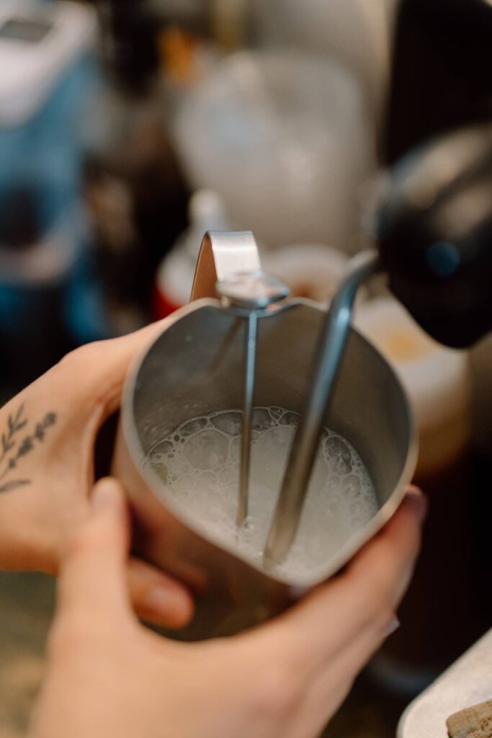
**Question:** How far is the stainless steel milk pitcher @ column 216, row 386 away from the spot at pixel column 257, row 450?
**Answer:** My estimate is 2.6 cm.

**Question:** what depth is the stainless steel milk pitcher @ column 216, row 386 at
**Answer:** Estimated at 40.9 cm.

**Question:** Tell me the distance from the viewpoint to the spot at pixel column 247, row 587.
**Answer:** Its depth is about 34.7 cm.

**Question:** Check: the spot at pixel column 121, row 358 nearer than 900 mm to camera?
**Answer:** Yep.

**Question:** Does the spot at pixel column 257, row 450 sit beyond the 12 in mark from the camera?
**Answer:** Yep.

